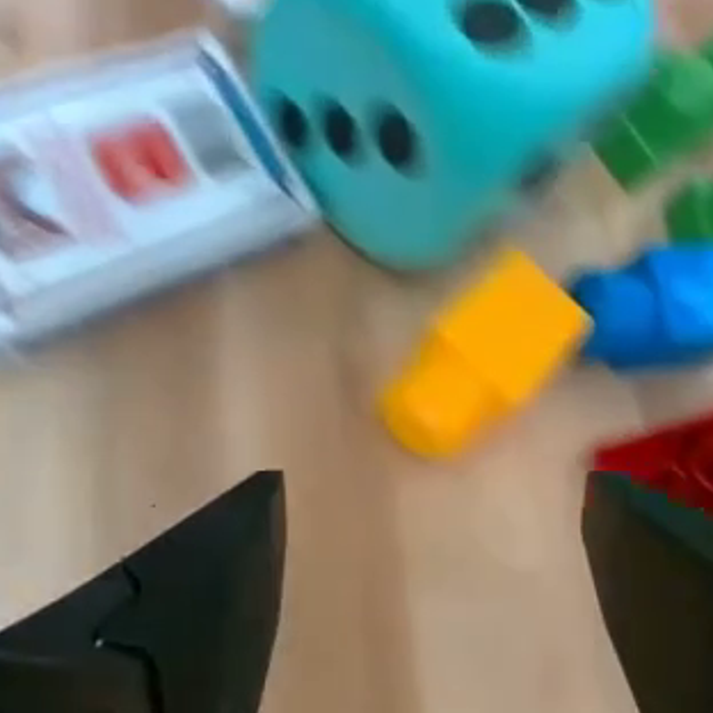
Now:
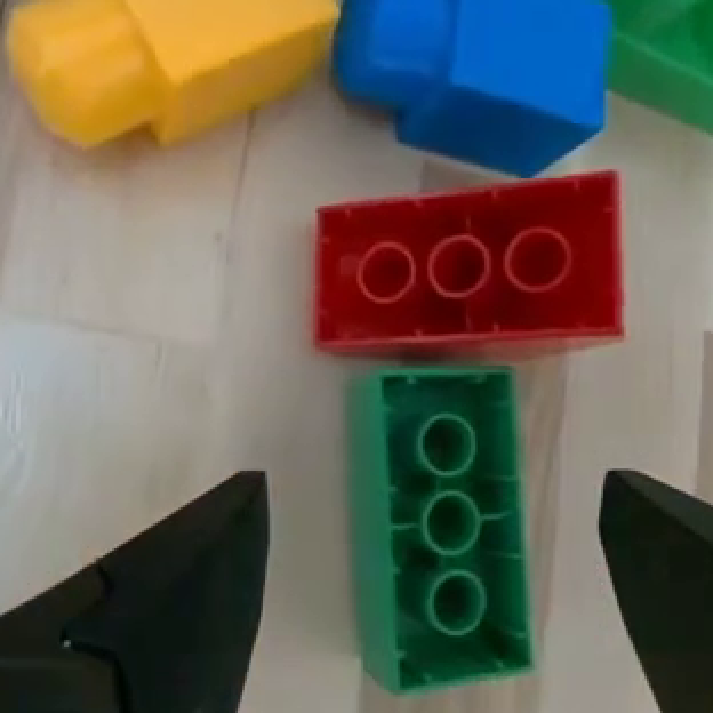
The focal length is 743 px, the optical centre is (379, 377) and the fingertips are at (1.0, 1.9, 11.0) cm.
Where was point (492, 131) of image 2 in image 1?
[690, 356]
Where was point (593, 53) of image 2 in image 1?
out of view
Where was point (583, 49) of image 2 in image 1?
out of view
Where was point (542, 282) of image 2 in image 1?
out of view
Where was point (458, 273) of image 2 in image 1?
out of view
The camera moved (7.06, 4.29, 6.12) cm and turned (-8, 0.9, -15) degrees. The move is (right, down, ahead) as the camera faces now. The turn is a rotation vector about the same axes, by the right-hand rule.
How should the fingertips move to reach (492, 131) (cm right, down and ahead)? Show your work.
Same point in image 1: (690, 356)
Lens distortion: small
Corrected for the turn = (690, 356) rotated by (8, -0.9, 15) degrees = (687, 333)
Shift in y = 333 − 131 = 202 px
Pixels from centre = 333 − 377 = -44 px
Depth = (focal length × move down − pixels from centre × move ahead) / shift = (743 × 4.29 − (-44) × 6.12) / 202 = (3187.47 − (-269.28)) / 202 = 3456.75 / 202 = 17.1 cm
Right of the camera = (x − centre x) × depth / focal length = (492 − 379) × 17.1 / 743 = 2.6 cm
Down from the camera = (y − centre y) × depth / focal length = (131 − 377) × 17.1 / 743 = -5.7 cm
From the fingertips = (right, down, depth) − fingertips = (2.6, -5.7, 17.1) − (1.0, 1.9, 11.0) = (1.6, -7.6, 6.1) cm
If I closed now, would that point be between the fingertips? no
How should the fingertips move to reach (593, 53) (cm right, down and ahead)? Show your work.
Same point in image 1: out of view, so can't triangulate
Depth by eye ≈ 16.5 cm
Right of the camera = (x − centre x) × depth / focal length = (593 − 379) × 16.5 / 743 = 4.8 cm
Down from the camera = (y − centre y) × depth / focal length = (53 − 377) × 16.5 / 743 = -7.2 cm
From the fingertips = (right, down, depth) − fingertips = (4.8, -7.2, 16.5) − (1.0, 1.9, 11.0) = (3.8, -9.1, 5.5) cm
If I closed now, would that point be between the fingertips? no
